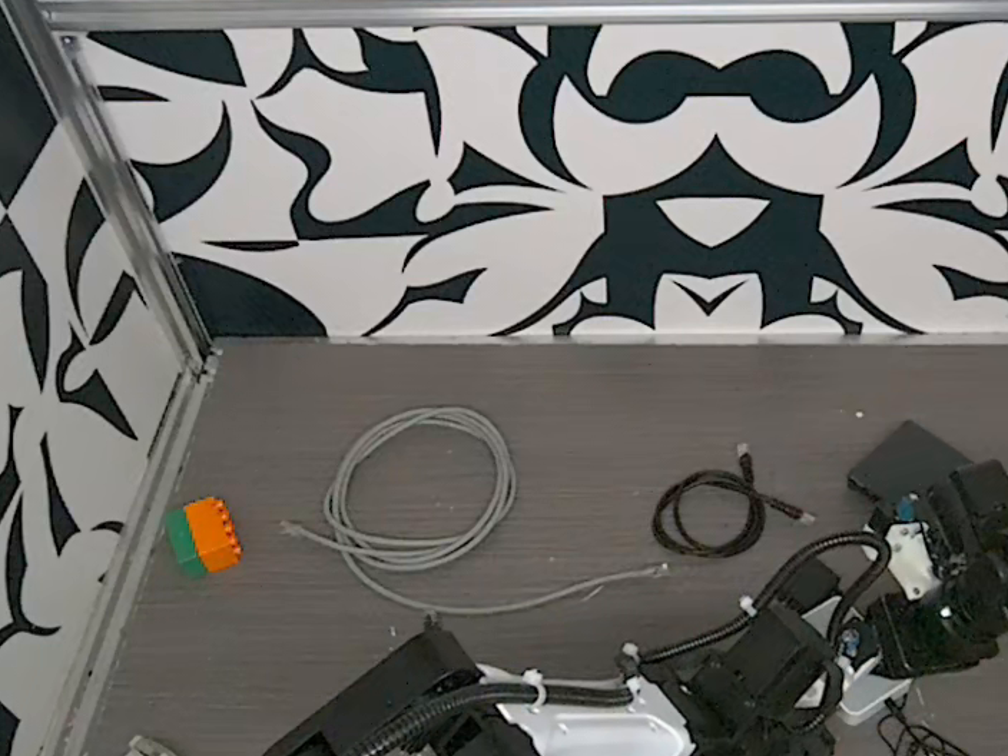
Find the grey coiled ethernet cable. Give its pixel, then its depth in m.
(372, 554), 1.049 m
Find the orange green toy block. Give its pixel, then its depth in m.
(202, 534), 1.055 m
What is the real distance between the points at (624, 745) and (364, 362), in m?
0.778
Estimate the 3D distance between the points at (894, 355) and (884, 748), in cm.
51.1
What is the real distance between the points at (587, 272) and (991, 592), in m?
0.637
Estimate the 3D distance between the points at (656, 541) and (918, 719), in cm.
29.7
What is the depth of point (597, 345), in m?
1.284
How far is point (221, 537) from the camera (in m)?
1.039
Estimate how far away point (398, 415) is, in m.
1.143
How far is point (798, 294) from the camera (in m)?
1.249
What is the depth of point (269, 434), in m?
1.168
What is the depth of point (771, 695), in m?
0.737
